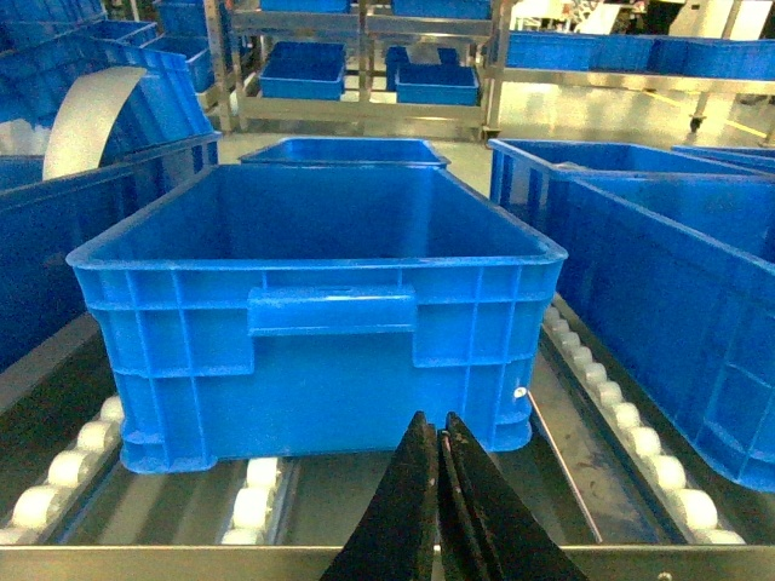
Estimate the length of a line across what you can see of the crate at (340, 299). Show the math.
Actual size ≈ 29.3 cm
Edges: (92, 316), (555, 285)
Size in pixels = √((555 - 92)² + (316 - 285)²) = 464 px
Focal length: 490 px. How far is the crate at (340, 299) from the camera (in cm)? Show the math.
Distance = focal length × actual size / size in pixels = 490 × 29.3 / 464 = 30.9 cm
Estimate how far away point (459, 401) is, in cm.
35.3
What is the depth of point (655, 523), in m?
0.363
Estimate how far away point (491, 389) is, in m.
0.352
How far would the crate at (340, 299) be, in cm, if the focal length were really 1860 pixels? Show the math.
Distance = focal length × actual size / size in pixels = 1860 × 29.3 / 464 = 117.5 cm
